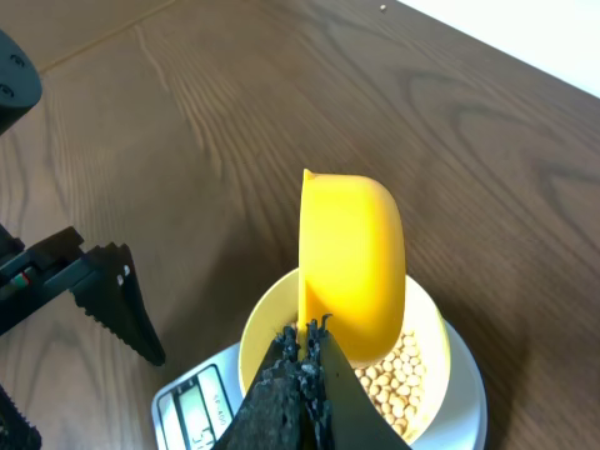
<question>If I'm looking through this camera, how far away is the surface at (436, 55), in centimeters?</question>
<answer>48.9 centimeters.</answer>
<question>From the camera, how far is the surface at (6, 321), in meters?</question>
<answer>The depth is 0.198 meters.</answer>
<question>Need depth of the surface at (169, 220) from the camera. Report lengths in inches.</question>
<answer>I'd say 17.2 inches.</answer>
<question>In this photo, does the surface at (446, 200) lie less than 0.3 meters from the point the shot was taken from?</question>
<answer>Nope.</answer>
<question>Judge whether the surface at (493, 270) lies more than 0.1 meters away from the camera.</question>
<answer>Yep.</answer>
